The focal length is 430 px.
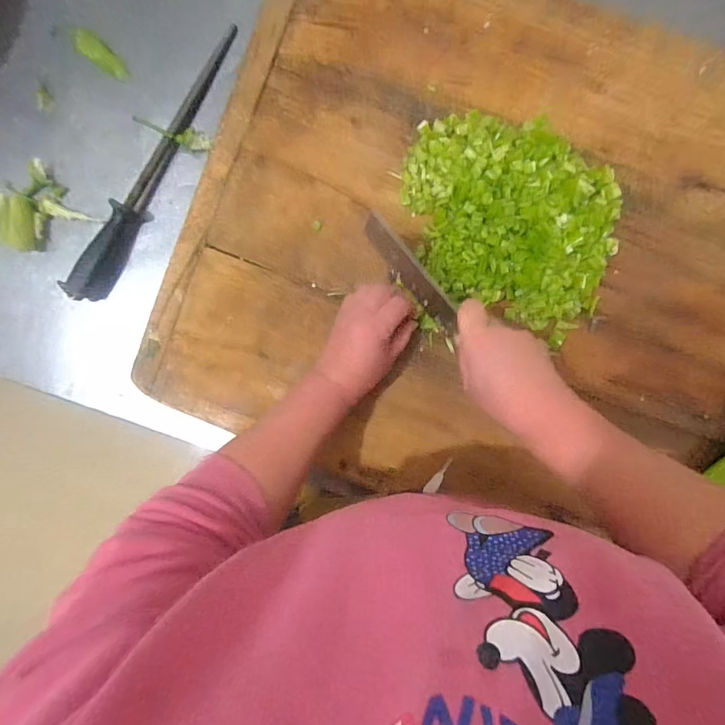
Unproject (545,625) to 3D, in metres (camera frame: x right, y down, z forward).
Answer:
(0.082, 0.117, 0.190)

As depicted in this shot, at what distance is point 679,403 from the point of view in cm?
47.2

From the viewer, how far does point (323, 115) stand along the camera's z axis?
46.9 cm

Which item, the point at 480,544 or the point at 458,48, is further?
the point at 458,48

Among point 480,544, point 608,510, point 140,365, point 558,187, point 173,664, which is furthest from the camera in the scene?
point 140,365

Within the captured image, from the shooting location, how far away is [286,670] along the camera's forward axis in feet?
0.57

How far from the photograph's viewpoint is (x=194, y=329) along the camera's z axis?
483 mm

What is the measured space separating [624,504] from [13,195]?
28.32 inches

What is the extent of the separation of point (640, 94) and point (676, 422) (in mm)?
358

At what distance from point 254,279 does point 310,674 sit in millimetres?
391

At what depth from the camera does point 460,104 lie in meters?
0.46

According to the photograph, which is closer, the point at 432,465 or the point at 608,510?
the point at 608,510

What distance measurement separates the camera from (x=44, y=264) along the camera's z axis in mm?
552

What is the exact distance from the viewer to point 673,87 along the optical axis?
0.45 m

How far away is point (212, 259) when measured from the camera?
0.48 metres

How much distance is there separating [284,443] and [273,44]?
42.8 centimetres

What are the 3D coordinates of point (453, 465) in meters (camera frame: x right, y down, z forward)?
(0.101, 0.114, 0.472)

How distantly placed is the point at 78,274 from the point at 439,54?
19.22 inches

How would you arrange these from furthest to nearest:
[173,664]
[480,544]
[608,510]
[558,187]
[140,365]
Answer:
[140,365]
[558,187]
[608,510]
[480,544]
[173,664]

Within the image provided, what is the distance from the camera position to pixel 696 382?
0.47 m

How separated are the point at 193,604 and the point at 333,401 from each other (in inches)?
8.98

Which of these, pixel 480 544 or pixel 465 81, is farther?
pixel 465 81

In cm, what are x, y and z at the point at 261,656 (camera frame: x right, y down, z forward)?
(-4.2, 12.1, 17.6)
